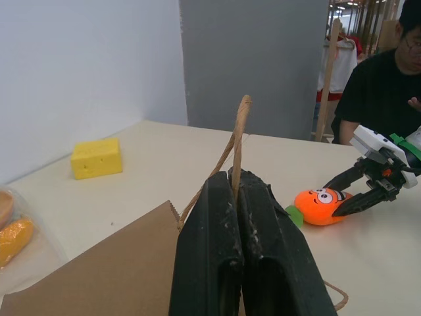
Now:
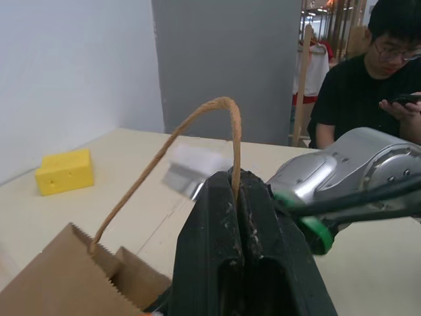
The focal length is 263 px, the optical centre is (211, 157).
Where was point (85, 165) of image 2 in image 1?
[115, 153]
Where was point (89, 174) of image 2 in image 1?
[118, 161]
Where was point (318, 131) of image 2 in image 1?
[342, 128]
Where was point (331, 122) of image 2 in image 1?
[356, 119]
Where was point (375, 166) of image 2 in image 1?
moved
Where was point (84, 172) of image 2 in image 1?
[114, 159]
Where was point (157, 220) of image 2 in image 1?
[181, 206]
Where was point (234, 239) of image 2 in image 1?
on the gripper
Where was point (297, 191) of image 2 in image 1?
moved
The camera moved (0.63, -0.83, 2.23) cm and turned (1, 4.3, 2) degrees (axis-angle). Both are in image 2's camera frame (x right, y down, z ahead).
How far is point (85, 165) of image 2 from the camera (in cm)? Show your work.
Match in image 1: (115, 153)
Lens distortion: small
With the camera's turn undone = (115, 153) rotated by (-1, -4.3, -2) degrees = (92, 161)
Shift in x = 92 - 85 = 7 px, too small to triangulate
Depth by eye ~ 55.5 cm
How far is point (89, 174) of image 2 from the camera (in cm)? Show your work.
Match in image 1: (118, 161)
Lens distortion: small
With the camera's turn undone = (118, 161) rotated by (-1, -4.3, -2) degrees = (95, 169)
Shift in x = 95 - 89 = 6 px, too small to triangulate
Depth by eye ~ 55.8 cm
